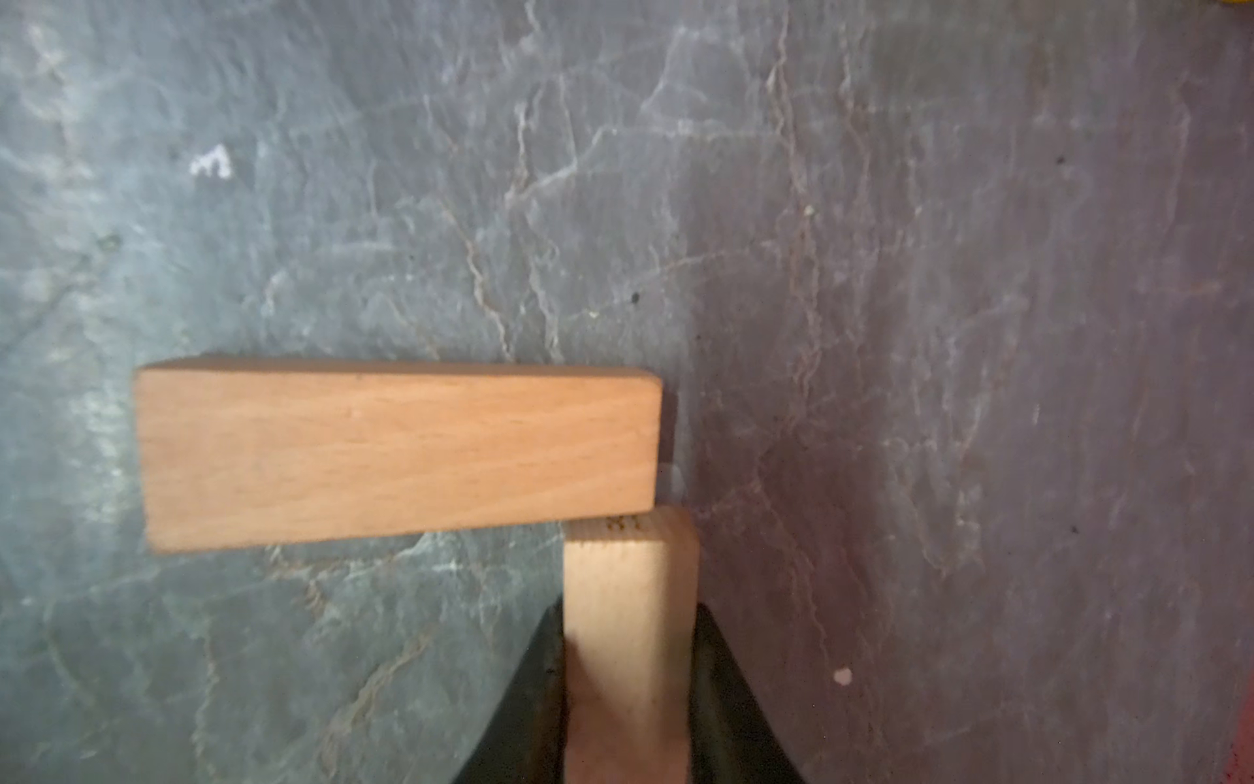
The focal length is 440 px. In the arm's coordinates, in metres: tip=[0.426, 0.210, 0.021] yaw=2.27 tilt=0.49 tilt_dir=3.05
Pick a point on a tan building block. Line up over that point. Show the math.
Tan building block: pixel (629, 570)
Spot straight below the gripper: (623, 634)
Offset right in the picture ≈ -0.002 m
Offset up in the picture ≈ 0.019 m
Picture right, in the arm's axes = (cos(yaw), sin(yaw)) = (cos(2.27), sin(2.27)) = (-0.644, 0.765)
Picture up, in the arm's axes = (-sin(yaw), cos(yaw)) = (-0.765, -0.644)
Move = offset right · picture right + offset up · picture up = -0.002 · (-0.644, 0.765) + 0.019 · (-0.765, -0.644) = (-0.013, -0.014) m
New position = tip + move = (0.426, 0.210) + (-0.013, -0.014) = (0.413, 0.196) m
Distance to move = √((-0.013)² + (-0.014)²) = 0.019 m
Already lined up (within 0.02 m)? 0.019 < 0.02, so yes
